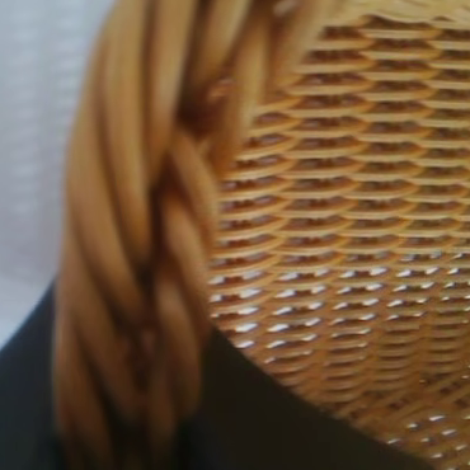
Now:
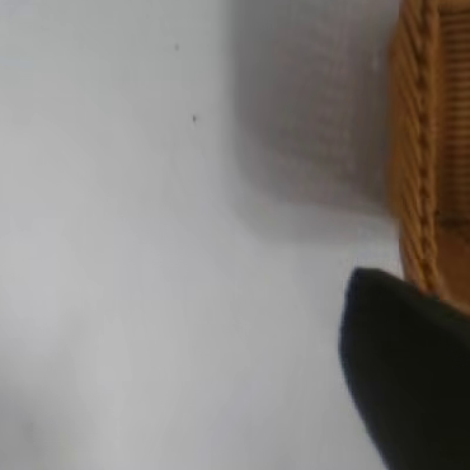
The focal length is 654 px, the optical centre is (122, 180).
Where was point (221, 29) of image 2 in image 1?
out of view
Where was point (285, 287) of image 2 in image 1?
out of view
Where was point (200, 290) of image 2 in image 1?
out of view
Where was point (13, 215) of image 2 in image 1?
out of view
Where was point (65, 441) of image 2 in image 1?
out of view
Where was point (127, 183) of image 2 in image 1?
out of view
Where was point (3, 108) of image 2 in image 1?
out of view
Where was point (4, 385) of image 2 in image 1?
out of view
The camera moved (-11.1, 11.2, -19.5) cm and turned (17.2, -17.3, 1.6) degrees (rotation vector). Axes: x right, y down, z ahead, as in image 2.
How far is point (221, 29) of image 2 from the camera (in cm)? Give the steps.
In image 1: out of view, so can't triangulate
Depth by eye ~ 37.3 cm
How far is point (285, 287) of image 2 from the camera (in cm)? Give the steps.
In image 1: out of view, so can't triangulate
Depth by eye ~ 38.4 cm
